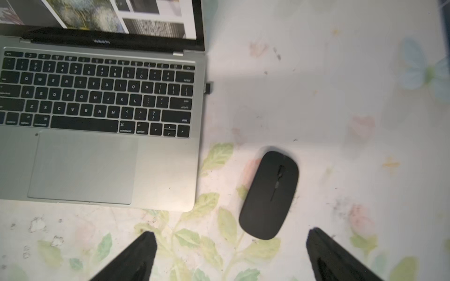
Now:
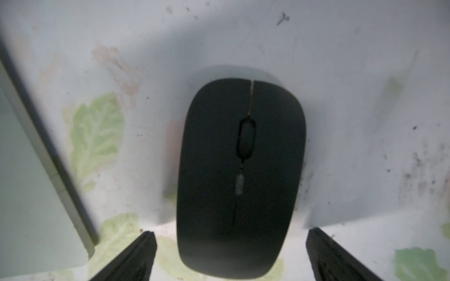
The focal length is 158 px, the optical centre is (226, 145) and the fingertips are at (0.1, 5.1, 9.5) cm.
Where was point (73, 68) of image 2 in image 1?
[222, 131]
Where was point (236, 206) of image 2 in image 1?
[274, 192]
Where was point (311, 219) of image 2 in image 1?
[296, 218]
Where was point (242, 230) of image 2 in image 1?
[273, 204]
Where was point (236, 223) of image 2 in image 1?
[272, 200]
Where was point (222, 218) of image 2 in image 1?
[266, 197]
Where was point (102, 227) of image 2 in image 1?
[199, 196]
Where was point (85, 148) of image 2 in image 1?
[211, 158]
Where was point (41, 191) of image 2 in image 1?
[189, 167]
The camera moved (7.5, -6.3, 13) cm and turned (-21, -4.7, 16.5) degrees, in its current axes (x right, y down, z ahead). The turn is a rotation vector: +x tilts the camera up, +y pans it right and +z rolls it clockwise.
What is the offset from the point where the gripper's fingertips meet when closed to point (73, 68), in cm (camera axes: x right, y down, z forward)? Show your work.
Same point in image 1: (222, 131)
Lens distortion: small
Without the rotation = (222, 131) rotated by (21, 4.7, -16.5) degrees = (222, 69)
Disparity in x = 222 - 73 = 149 px
Pixels from centre = 222 - 226 = -4 px
Depth = (focal length × move right - pixels from centre × move ahead) / disparity = (158 × 7.5 - (-4) × 13) / 149 = (1185 - (-52)) / 149 = 1237 / 149 = 8.3 cm
Right of the camera ≈ -8.0 cm
Down from the camera ≈ -3.8 cm
From the fingertips = (right, down, depth) - fingertips = (-8.0, -3.8, 8.3) - (0.1, 5.1, 9.5) = (-8.1, -8.9, -1.2) cm
If I closed now, would that point be between the fingertips? no
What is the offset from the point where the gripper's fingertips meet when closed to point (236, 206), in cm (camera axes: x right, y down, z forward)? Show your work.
Same point in image 1: (274, 192)
Lens distortion: small
Without the rotation = (274, 192) rotated by (21, 4.7, -16.5) degrees = (290, 117)
Disparity in y = 117 - 206 = -89 px
Pixels from centre = 117 - 145 = -28 px
Depth = (focal length × move down - pixels from centre × move ahead) / disparity = (158 × (-6.3) - (-28) × 13) / (-89) = (-995.4 - (-364)) / (-89) = -631.4 / (-89) = 7.1 cm
Right of the camera = (x - centre x) × depth / focal length = (236 - 226) × 7.1 / 158 = 0.4 cm
Down from the camera = (y - centre y) × depth / focal length = (206 - 145) × 7.1 / 158 = 2.7 cm
From the fingertips = (right, down, depth) - fingertips = (0.4, 2.7, 7.1) - (0.1, 5.1, 9.5) = (0.3, -2.4, -2.4) cm
If I closed now, would that point be between the fingertips? no
